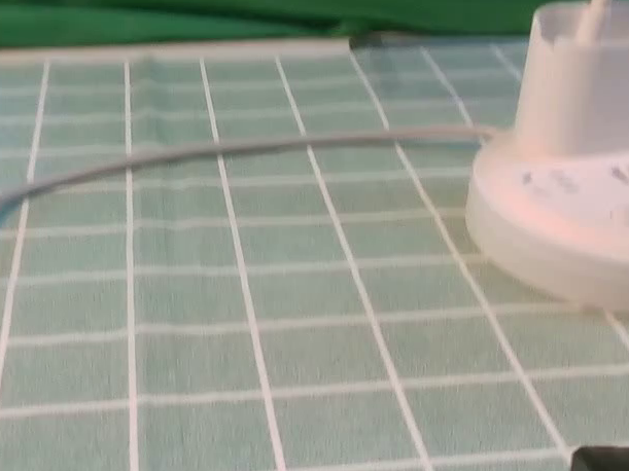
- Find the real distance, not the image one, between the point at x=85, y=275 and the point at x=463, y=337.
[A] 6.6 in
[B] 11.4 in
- [A] 6.6 in
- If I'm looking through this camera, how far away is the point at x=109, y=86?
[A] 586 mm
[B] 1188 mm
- [A] 586 mm
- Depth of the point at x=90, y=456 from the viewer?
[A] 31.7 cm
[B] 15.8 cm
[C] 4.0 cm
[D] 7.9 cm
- [A] 31.7 cm
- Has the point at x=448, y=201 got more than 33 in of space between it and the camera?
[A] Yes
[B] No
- [B] No
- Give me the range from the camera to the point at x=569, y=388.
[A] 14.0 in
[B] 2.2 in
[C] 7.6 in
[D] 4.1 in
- [A] 14.0 in
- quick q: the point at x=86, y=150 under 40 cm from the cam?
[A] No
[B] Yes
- [A] No
